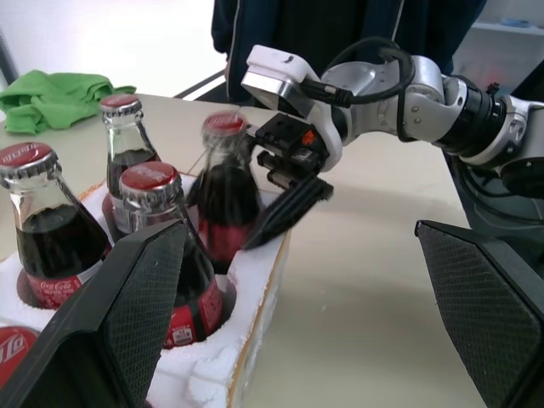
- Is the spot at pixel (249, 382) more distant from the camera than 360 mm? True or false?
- False
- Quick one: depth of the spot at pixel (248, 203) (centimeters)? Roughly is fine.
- 24 cm
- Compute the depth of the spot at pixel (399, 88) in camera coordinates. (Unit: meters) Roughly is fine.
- 0.26 m
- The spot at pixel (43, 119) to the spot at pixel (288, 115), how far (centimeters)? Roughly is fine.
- 53 cm
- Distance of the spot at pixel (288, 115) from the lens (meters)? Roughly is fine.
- 0.27 m
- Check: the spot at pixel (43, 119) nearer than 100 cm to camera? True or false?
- True
